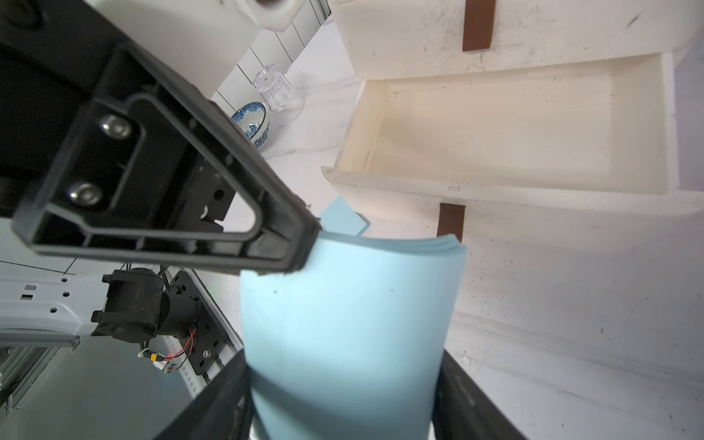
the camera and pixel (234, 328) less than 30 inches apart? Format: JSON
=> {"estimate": true}
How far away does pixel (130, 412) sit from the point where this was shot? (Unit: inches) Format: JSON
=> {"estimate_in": 16.6}
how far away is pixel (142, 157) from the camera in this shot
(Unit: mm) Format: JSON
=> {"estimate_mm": 77}
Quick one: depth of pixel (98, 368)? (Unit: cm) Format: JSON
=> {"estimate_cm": 49.6}
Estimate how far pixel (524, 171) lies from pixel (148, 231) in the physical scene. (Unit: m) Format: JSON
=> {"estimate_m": 0.299}
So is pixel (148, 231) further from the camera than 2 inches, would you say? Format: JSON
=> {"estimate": true}
